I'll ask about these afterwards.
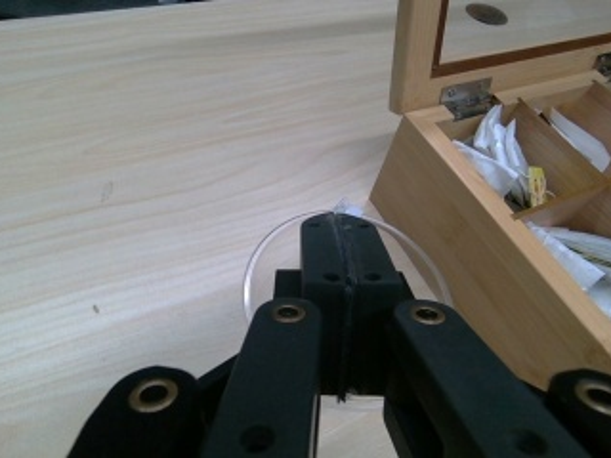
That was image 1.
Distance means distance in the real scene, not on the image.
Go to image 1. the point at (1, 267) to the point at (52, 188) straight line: 60 millimetres
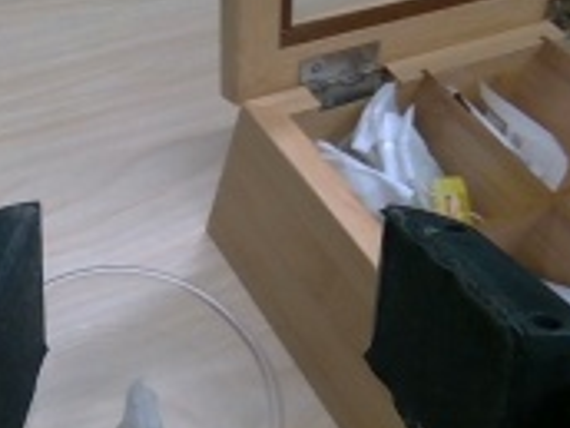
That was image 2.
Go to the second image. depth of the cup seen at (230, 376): 181 millimetres
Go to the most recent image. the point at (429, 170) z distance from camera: 276 millimetres
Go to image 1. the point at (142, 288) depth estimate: 228 millimetres
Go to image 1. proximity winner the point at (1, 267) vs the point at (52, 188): the point at (1, 267)
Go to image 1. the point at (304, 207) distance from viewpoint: 278 millimetres
